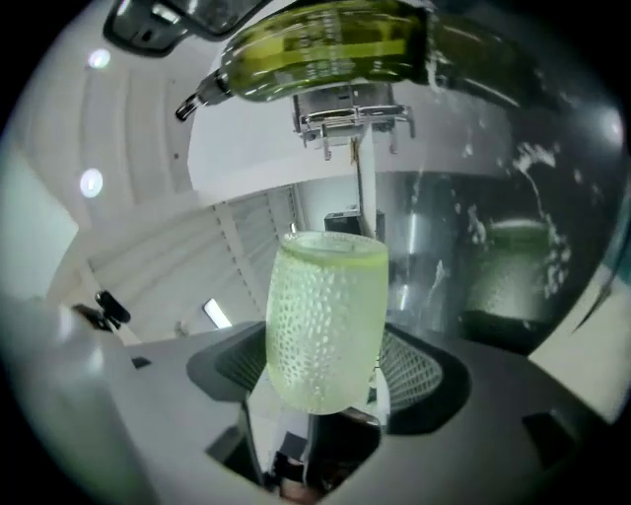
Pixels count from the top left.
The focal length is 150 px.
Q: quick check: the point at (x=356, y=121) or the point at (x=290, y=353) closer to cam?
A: the point at (x=290, y=353)
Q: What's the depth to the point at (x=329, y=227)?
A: 190.3 cm
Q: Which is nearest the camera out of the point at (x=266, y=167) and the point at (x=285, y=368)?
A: the point at (x=285, y=368)
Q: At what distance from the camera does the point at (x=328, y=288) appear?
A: 6.3 cm
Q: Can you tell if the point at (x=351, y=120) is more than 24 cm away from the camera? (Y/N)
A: Y
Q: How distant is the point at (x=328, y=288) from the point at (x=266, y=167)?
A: 164.4 cm
